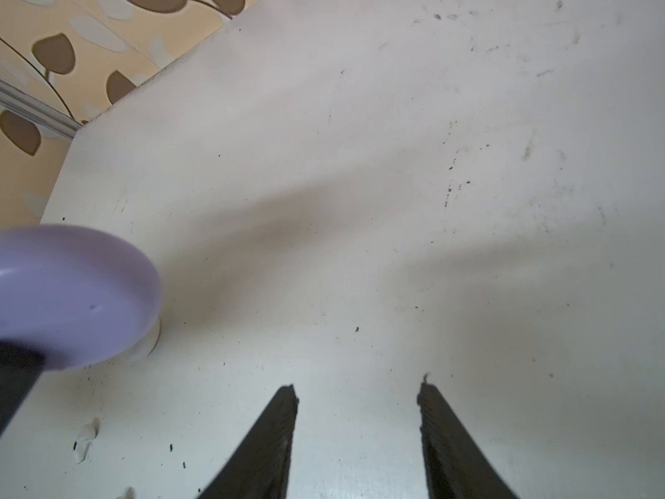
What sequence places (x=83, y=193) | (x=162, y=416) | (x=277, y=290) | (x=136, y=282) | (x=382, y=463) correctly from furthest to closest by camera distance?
(x=83, y=193) → (x=162, y=416) → (x=277, y=290) → (x=382, y=463) → (x=136, y=282)

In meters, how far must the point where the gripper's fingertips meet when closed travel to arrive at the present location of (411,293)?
0.098

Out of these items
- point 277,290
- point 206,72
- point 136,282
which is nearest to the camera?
point 136,282

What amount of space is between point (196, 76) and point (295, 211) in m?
0.350

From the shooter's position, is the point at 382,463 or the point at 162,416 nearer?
the point at 382,463

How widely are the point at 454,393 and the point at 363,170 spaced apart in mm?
162

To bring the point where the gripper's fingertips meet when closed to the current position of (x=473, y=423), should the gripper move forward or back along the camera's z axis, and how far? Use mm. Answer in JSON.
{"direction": "forward", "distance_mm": 49}

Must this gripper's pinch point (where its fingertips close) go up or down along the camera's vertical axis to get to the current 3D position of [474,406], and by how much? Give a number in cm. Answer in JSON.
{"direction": "down", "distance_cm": 3.1}

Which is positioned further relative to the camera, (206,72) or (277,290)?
(206,72)

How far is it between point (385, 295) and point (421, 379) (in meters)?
0.052

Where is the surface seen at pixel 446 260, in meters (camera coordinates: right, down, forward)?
(0.074, 0.006, 0.174)

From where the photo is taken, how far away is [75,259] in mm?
81

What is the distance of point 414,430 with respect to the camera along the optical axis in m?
0.158

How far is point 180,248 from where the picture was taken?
0.332 metres

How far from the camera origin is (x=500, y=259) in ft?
0.519

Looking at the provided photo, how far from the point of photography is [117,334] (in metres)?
0.094

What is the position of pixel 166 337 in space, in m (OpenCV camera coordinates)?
(-0.163, 0.081, 0.296)

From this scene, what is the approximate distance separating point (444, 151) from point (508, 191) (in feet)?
0.174

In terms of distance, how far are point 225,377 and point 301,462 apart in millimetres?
92

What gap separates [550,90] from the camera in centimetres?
16.9

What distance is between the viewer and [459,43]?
21.6cm

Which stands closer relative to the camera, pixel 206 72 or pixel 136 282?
pixel 136 282

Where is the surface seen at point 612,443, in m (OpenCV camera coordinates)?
(0.124, 0.081, 0.115)

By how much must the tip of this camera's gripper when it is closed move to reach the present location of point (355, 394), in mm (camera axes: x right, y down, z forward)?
(8, 39, 86)

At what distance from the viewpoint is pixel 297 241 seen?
243 millimetres

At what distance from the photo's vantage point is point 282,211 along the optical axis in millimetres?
264

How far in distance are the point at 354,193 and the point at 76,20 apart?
24.34 inches
